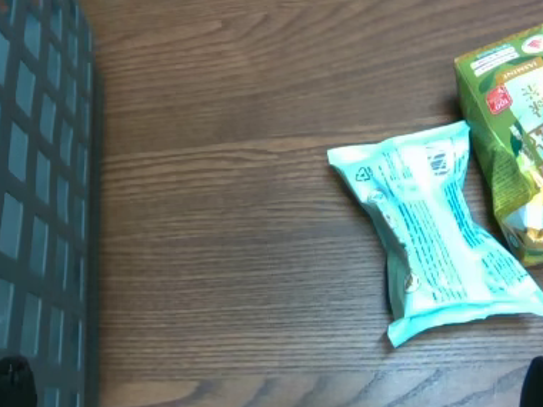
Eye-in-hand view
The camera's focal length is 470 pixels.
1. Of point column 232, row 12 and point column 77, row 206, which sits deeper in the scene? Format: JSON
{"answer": "point column 232, row 12"}
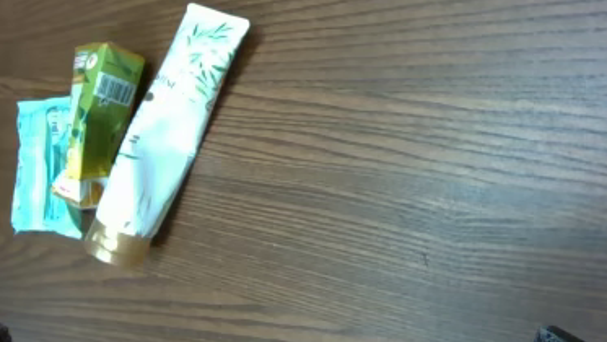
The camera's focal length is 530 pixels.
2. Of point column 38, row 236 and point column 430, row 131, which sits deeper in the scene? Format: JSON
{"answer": "point column 38, row 236"}
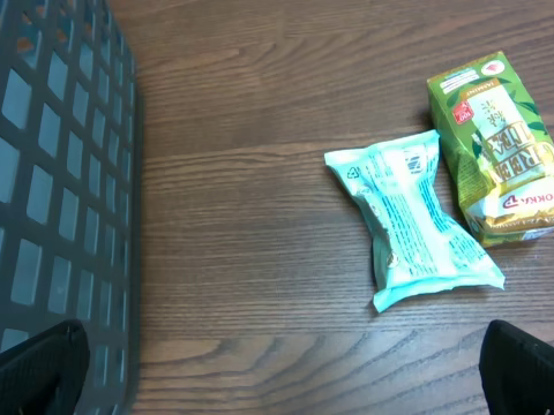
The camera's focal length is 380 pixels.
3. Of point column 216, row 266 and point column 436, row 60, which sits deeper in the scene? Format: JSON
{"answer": "point column 436, row 60"}
